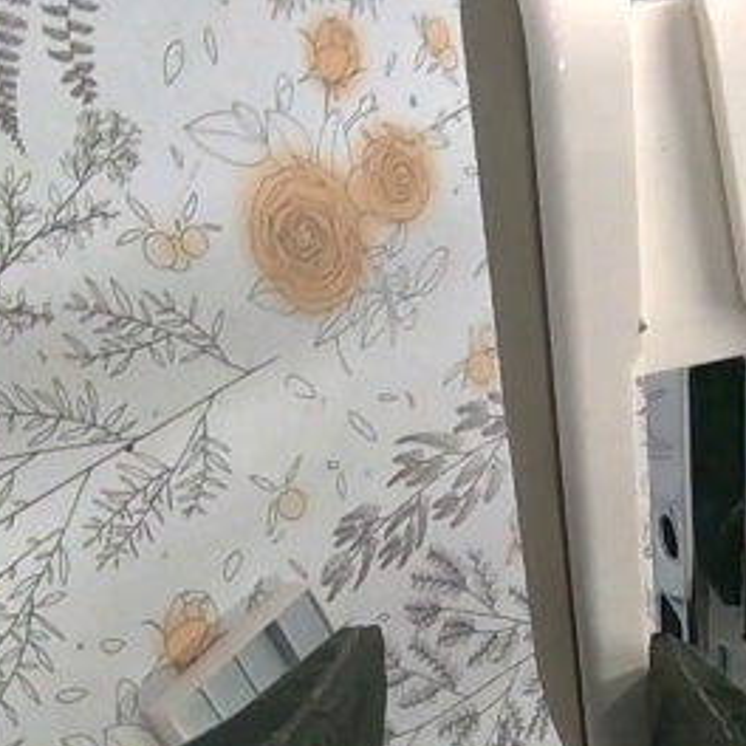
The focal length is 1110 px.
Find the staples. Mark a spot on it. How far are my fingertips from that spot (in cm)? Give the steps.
Where the fingertips would meet: pixel (516, 661), depth ≈ 14.9 cm
Staples: pixel (233, 659), depth ≈ 29.5 cm
Forward = object depth − fingertip depth = 29.5 − 14.9 = 14.6 cm
Right of the fingertips ≈ -7.7 cm
Down from the fingertips ≈ 1.7 cm
Total distance = √(forward² + right² + down²) = √(14.6² + (-7.7)² + 1.7²) = 16.6 cm
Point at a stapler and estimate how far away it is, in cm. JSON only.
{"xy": [690, 292], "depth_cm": 11.6}
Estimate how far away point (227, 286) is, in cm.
29.8
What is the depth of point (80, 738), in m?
0.270
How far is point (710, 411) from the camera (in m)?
0.132
